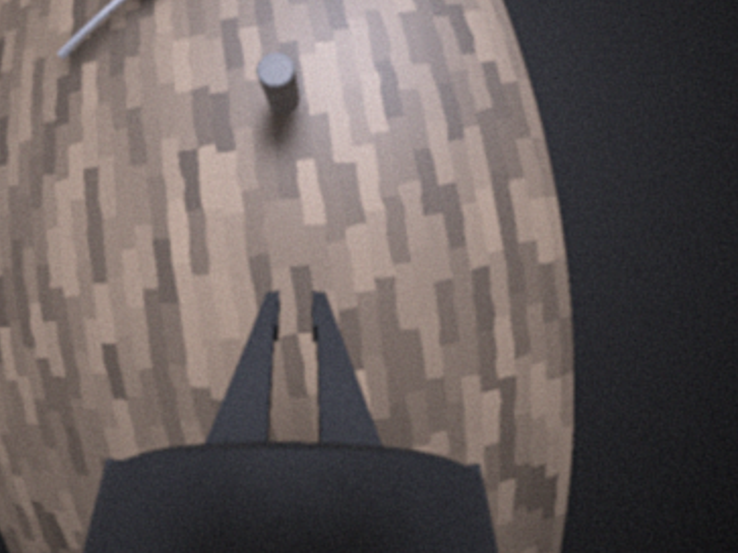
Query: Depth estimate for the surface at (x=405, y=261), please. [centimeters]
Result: 27.0 cm or so.
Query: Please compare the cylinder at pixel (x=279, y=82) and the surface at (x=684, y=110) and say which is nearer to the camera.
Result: Pretty sure it's the cylinder at pixel (x=279, y=82).
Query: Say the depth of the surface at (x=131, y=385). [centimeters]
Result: The camera is 25.8 cm from the surface at (x=131, y=385).
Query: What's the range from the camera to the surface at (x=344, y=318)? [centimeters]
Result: That's 26.9 cm.
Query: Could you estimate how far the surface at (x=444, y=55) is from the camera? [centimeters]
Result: Roughly 26.5 cm from the viewpoint.
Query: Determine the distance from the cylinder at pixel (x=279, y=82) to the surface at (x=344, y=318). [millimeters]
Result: I'd say 146 mm.
